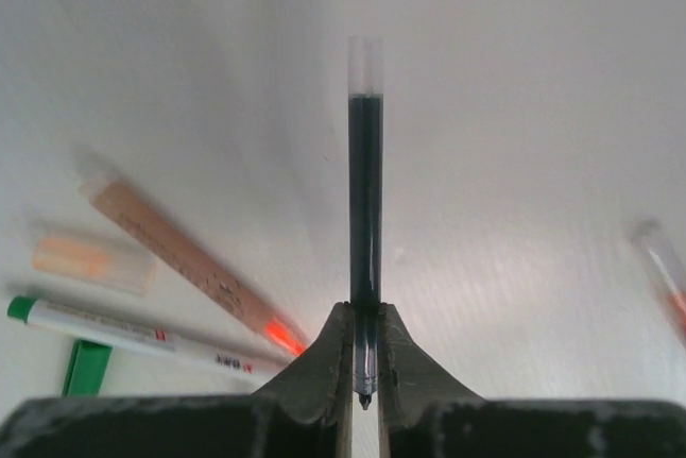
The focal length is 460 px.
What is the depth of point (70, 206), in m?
0.16
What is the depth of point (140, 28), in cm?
14.2
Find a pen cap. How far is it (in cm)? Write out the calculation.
Position in the image: (76, 255)
Edge pixels: (37, 246), (153, 274)
Apparent size = sqrt((153 - 37)**2 + (274 - 246)**2) = 119 px
True size ~ 4.1 cm
Distance = focal length * true size / apparent size = 460 * 4.1 / 119 = 15.8 cm
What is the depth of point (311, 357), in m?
0.10
